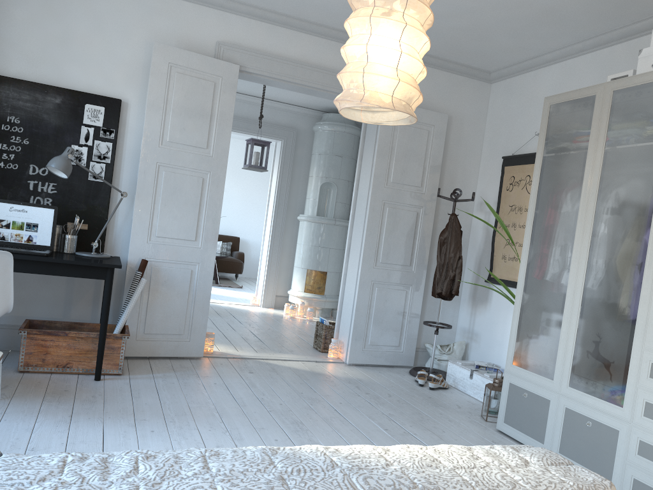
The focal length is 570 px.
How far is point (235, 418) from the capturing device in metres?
3.26

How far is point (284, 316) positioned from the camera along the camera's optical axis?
24.0ft

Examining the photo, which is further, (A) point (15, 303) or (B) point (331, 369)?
(B) point (331, 369)

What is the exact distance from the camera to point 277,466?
124cm

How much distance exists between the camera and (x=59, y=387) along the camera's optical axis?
3.40 meters

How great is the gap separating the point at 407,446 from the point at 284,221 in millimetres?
6477

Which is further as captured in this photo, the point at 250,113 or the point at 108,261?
the point at 250,113

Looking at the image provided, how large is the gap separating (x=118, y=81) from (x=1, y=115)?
0.83 m

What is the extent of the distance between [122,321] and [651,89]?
16.8ft

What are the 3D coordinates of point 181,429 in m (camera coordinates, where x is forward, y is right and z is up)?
(2.99, -0.77, -0.92)

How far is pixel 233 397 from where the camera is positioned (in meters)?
3.66

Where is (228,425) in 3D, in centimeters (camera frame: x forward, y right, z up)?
(314, -54, -94)

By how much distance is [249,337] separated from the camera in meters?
5.64

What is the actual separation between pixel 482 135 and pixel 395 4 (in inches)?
143

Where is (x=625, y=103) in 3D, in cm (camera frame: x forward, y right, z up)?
(567, 300, 153)

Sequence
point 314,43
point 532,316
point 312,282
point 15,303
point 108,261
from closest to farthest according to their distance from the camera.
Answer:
point 108,261 < point 15,303 < point 314,43 < point 532,316 < point 312,282

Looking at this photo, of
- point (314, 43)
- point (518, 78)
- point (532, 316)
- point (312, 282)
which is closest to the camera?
point (314, 43)

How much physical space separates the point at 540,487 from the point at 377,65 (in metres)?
1.43

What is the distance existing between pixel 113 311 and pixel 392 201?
2491 millimetres

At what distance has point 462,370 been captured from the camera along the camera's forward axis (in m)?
4.63

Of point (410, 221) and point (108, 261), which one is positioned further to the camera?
point (410, 221)

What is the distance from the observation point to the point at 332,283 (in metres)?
7.57

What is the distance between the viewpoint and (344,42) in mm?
4794
